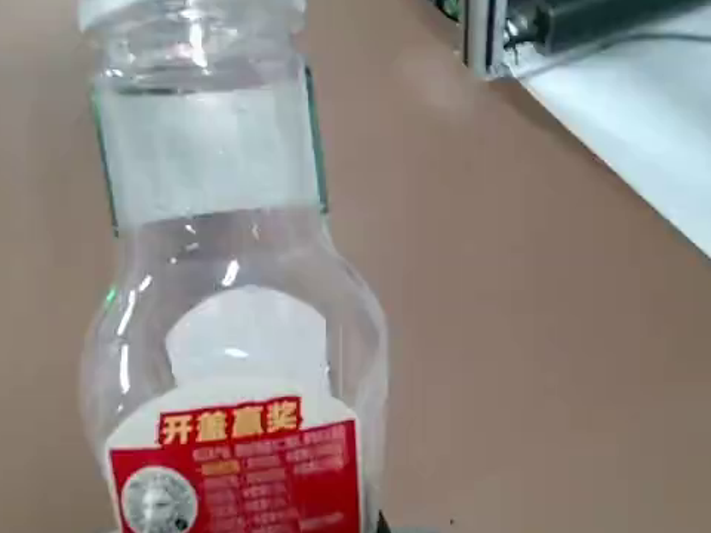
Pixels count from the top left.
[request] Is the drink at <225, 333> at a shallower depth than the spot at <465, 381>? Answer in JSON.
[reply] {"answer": true}
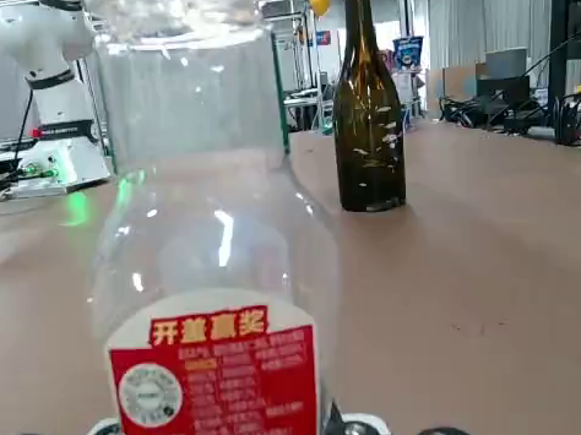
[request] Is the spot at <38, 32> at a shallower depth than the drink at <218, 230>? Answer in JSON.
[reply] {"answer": false}
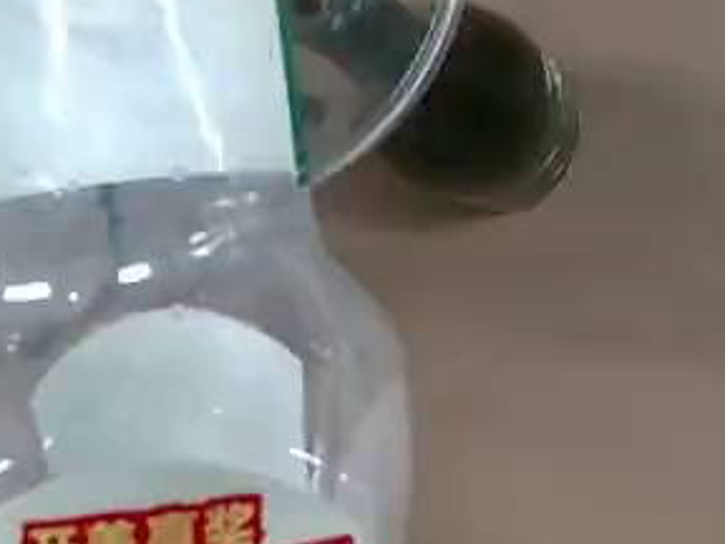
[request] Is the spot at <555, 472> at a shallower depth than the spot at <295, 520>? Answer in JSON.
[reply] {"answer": false}
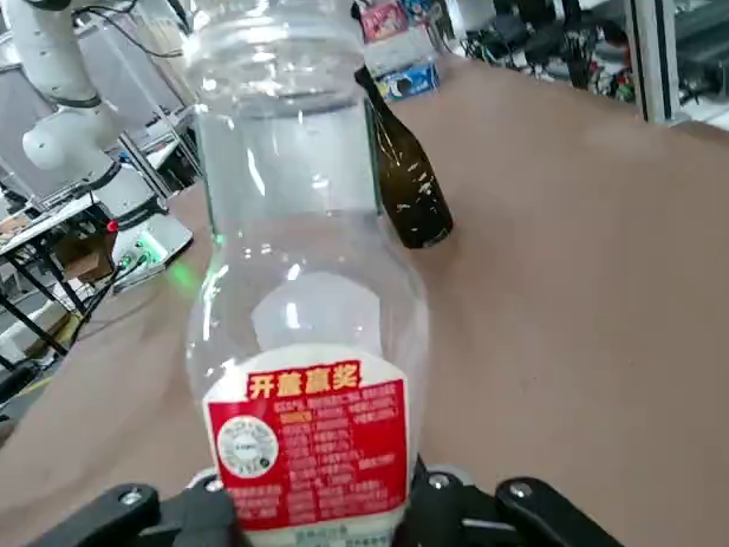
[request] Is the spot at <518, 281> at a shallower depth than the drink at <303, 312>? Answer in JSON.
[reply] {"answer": false}
